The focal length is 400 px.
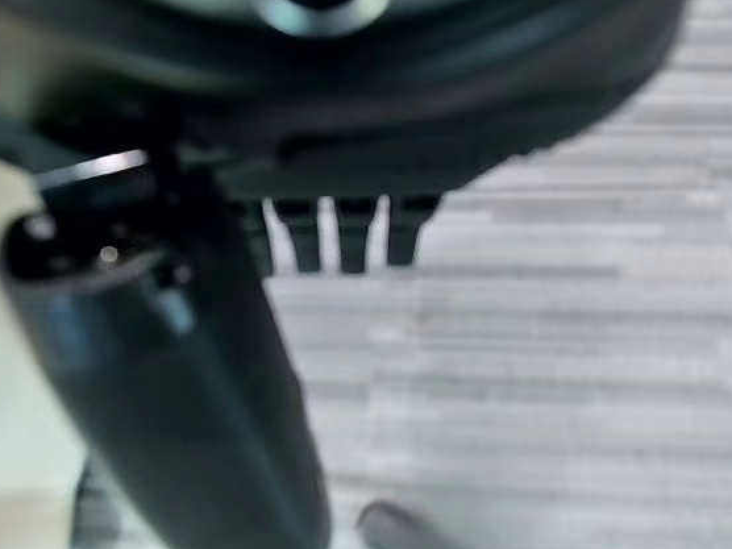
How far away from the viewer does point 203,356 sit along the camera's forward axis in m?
0.062

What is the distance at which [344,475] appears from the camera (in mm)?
570

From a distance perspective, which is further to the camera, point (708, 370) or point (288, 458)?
point (708, 370)

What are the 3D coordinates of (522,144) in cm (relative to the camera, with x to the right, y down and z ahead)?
(2.4, -2.0, 6.3)

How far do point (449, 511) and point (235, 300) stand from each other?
0.585m

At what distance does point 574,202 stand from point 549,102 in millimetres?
724

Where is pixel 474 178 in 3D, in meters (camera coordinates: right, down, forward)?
(0.019, -0.017, 0.073)

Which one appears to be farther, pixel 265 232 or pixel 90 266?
pixel 265 232

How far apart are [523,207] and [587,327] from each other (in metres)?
0.221

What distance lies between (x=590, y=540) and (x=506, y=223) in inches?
18.17

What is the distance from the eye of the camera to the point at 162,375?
0.059 metres

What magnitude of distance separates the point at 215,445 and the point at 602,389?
0.640 metres

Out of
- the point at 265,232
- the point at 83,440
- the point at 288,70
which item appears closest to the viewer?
the point at 288,70

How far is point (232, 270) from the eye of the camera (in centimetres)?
6.9

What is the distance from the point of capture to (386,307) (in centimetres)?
65.5

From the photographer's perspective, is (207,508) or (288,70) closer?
(288,70)

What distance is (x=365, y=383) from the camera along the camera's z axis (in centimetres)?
61.3

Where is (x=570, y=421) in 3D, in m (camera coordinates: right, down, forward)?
(0.284, 0.205, 0.568)

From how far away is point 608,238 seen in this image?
2.174 ft

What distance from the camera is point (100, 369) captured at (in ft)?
0.185

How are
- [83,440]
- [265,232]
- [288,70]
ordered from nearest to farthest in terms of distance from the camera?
[288,70], [83,440], [265,232]

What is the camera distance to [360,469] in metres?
0.571

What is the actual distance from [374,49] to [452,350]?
1.986 feet
